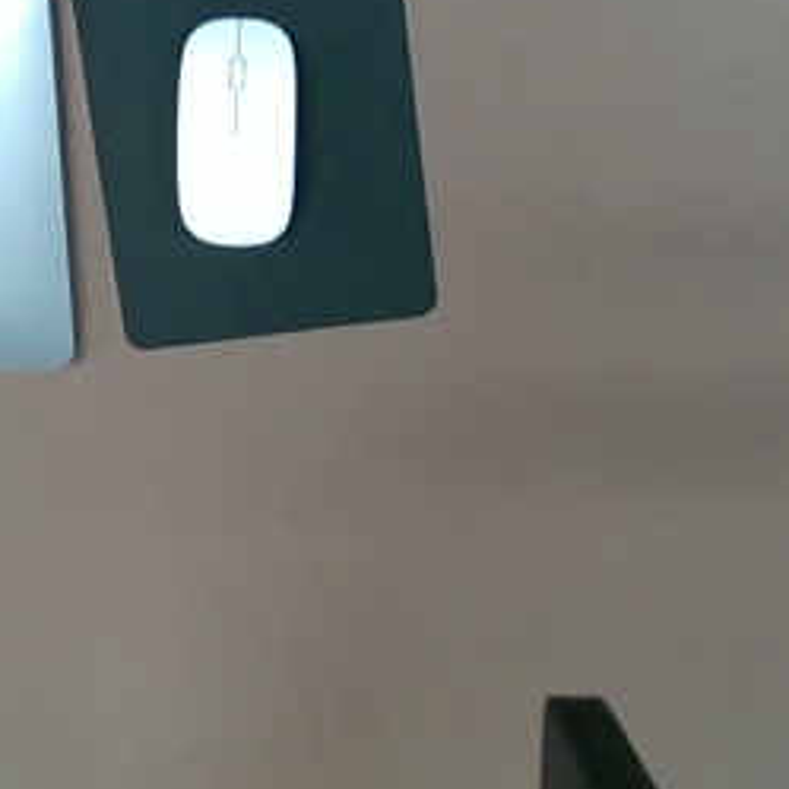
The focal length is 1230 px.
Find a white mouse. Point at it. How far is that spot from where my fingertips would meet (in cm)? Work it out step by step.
Where the fingertips would meet: at (180, 760), depth: about 16.4 cm
White mouse: at (236, 77), depth: about 60.5 cm
Ahead = object depth - fingertip depth = 60.5 - 16.4 = 44.1 cm
Right of the fingertips: about 0.0 cm
Down from the fingertips: about -16.9 cm
Distance = sqrt(ahead^2 + right^2 + down^2) = sqrt(44.1^2 + 0.0^2 + (-16.9)^2) = 47.2 cm
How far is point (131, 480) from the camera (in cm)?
66.4
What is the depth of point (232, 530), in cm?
66.8
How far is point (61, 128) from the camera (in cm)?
62.3
